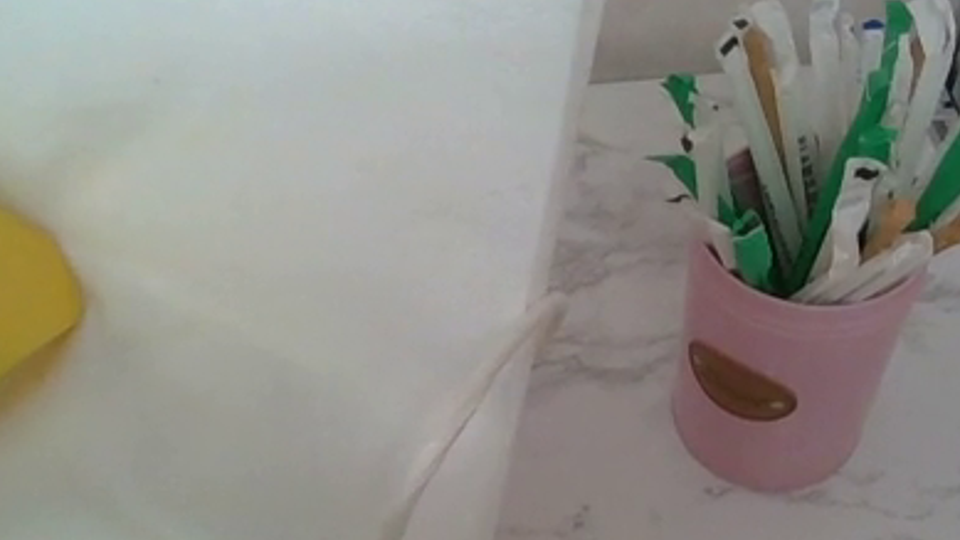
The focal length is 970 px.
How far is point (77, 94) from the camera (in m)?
0.147
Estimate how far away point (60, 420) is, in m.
0.150
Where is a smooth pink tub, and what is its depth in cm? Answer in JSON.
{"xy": [776, 378], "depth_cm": 43.6}
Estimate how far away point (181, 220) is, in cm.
15.1
